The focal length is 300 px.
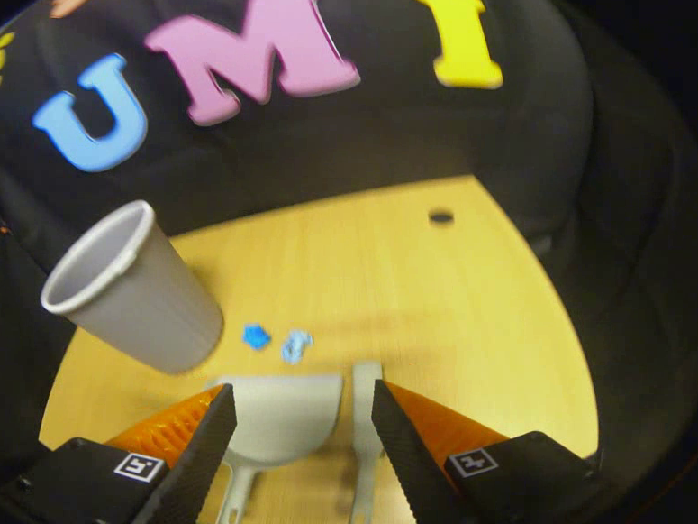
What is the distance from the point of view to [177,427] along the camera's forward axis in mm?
84

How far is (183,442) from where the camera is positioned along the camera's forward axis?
7.6 cm

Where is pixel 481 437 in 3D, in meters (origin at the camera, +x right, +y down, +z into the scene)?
(0.055, 0.070, 0.085)

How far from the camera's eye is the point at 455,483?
60mm

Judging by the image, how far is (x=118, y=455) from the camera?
4.9 cm

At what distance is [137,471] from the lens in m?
0.046

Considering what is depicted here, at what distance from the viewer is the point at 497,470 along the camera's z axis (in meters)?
0.059

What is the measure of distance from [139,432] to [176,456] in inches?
0.84

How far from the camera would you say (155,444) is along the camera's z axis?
2.68 inches

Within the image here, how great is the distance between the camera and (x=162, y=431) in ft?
0.254

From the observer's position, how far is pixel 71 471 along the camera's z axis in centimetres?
3.2

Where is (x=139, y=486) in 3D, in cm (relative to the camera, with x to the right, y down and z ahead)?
(-5.1, 6.6, 4.0)

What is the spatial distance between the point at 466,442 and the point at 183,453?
0.103m

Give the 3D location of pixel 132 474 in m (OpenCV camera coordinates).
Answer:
(-0.056, 0.066, 0.044)
